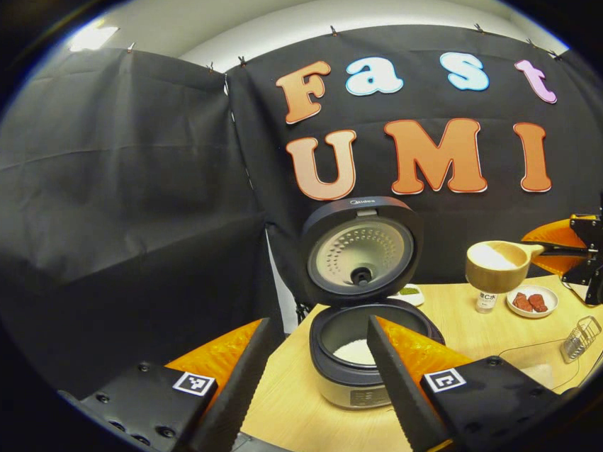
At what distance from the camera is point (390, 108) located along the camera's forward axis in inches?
27.02

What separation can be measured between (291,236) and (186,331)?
2.329ft

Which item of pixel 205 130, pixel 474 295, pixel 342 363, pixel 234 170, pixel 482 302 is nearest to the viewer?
pixel 342 363

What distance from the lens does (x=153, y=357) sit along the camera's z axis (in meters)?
0.522

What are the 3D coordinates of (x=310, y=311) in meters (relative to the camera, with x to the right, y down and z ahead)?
(0.047, 0.575, 1.258)

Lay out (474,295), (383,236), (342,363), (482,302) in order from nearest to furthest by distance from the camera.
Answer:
(342,363) < (383,236) < (482,302) < (474,295)

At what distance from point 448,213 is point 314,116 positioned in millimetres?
689

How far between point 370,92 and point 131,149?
0.891m

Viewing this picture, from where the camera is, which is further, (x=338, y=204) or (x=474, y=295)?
(x=474, y=295)

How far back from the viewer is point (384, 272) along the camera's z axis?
42.3 centimetres

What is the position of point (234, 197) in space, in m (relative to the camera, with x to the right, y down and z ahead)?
(-0.304, -0.147, 0.984)

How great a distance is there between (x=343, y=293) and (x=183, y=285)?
1.846 feet

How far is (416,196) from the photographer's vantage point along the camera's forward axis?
0.725m

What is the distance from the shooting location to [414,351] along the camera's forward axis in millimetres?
90

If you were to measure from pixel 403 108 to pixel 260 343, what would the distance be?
879 millimetres

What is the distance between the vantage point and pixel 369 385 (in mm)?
228

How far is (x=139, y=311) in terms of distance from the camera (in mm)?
521

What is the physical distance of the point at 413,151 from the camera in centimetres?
68.7

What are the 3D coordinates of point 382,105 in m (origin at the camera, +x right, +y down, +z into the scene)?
(0.298, -0.512, 0.701)

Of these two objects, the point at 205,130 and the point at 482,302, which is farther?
the point at 205,130

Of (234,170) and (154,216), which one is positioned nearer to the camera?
(154,216)

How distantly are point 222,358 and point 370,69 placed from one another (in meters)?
1.030

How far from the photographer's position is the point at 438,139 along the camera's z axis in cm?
62.3
